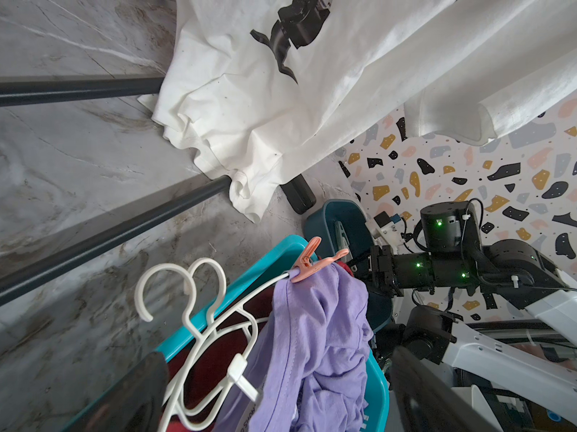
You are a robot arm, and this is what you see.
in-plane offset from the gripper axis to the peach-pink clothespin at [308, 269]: right: 1.3 inches and down: 2.9 inches
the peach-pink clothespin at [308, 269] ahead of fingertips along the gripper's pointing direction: 6.1 inches
